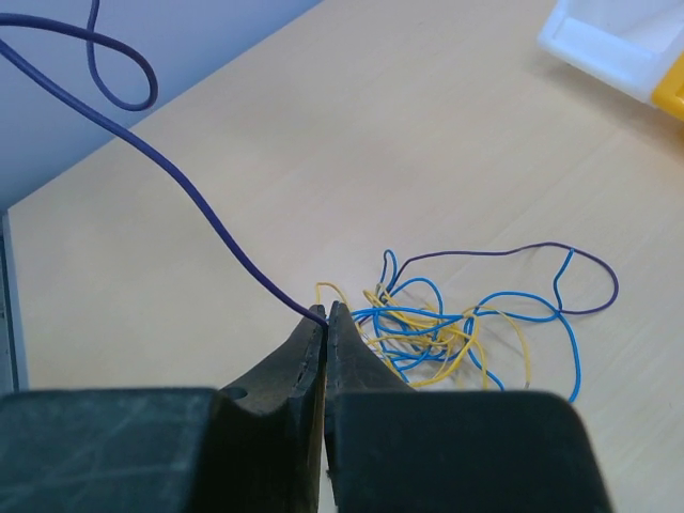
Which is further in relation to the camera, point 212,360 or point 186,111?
point 186,111

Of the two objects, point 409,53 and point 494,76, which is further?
point 409,53

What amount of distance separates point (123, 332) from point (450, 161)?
1.001ft

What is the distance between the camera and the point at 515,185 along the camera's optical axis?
1.028 ft

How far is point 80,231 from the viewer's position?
0.459 metres

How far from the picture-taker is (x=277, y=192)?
0.393 m

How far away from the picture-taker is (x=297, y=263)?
33.3cm

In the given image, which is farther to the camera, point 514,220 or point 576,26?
point 576,26

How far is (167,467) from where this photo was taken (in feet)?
0.099

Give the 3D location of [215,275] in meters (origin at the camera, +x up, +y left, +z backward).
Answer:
(-0.013, 0.108, -0.354)

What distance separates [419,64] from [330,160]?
0.515 ft

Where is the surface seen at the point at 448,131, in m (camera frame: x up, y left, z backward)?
(0.112, -0.092, -0.371)

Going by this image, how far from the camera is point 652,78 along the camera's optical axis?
0.924ft

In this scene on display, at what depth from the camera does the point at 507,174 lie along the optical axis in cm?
32.2

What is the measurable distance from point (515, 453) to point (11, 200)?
0.755 m

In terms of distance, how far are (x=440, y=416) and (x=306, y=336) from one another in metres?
0.080

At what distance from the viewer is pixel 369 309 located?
11.17 inches

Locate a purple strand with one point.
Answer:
(214,219)
